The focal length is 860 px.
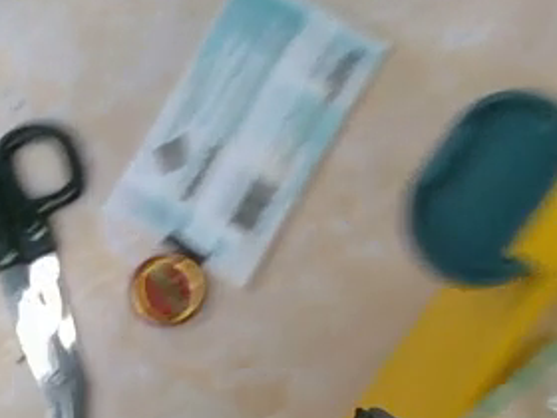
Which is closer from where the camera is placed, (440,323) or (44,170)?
(440,323)

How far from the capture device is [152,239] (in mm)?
310

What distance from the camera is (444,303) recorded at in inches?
10.91

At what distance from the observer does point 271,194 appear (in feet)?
1.028

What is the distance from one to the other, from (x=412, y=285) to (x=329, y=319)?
0.032m

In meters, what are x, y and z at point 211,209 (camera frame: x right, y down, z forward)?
(-0.025, 0.001, 0.312)

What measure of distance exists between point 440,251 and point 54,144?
0.162 meters

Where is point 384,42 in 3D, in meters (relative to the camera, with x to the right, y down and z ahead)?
(0.037, -0.059, 0.323)

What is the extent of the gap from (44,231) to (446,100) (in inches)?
5.97

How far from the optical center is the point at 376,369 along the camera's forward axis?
309 millimetres

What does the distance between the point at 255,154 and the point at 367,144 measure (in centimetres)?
4.0

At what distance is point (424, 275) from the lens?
1.030 feet

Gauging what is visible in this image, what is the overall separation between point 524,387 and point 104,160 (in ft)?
0.537

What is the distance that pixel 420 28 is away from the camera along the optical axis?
1.065 feet

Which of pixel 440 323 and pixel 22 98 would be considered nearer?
pixel 440 323

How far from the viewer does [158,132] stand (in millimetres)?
315

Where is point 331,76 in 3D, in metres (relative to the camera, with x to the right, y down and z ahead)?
(0.018, -0.047, 0.320)

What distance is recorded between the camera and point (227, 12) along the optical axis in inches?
12.63

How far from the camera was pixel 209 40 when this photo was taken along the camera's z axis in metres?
0.319

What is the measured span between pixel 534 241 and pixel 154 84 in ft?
0.556
